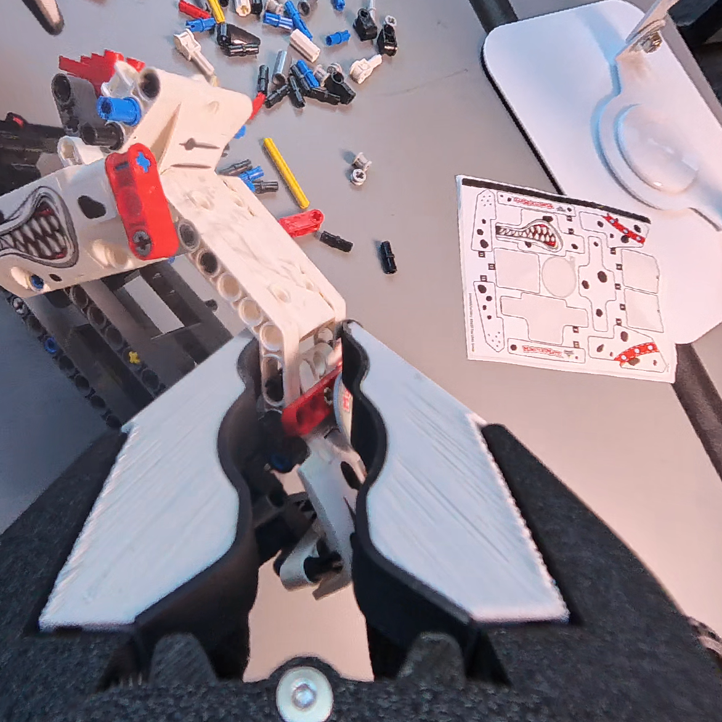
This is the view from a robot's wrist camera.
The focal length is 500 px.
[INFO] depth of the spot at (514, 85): 13 inches
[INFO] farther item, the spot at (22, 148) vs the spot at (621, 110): the spot at (621, 110)
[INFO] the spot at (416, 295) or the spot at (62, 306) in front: the spot at (62, 306)
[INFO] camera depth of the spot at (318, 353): 5 inches
